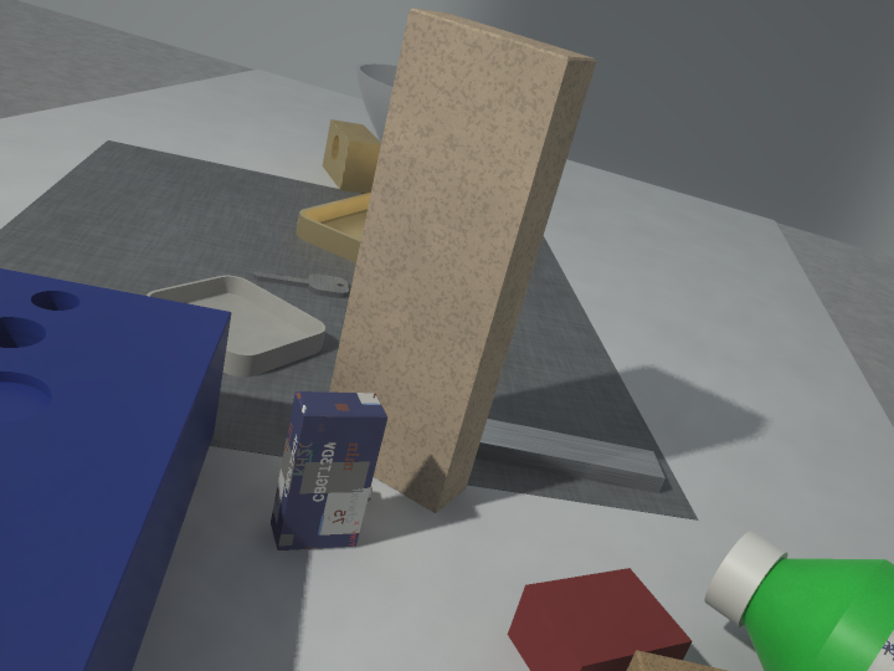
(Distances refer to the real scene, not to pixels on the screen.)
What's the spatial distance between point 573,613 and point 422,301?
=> 11.8 cm
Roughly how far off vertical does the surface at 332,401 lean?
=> 90 degrees
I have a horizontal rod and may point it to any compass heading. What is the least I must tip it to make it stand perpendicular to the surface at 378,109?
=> 31 degrees
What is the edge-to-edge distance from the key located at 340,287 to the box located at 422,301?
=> 13.6 cm
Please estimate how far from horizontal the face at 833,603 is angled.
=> 50 degrees
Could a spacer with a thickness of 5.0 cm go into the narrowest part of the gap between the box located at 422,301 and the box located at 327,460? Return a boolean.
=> false
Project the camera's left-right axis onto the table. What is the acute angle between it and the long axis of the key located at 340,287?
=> 11 degrees
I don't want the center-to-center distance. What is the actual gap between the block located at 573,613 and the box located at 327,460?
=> 6.1 cm
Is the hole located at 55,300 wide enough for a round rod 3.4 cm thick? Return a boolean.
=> false
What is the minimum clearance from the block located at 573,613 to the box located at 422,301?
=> 6.1 cm
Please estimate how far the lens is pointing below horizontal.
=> 24 degrees
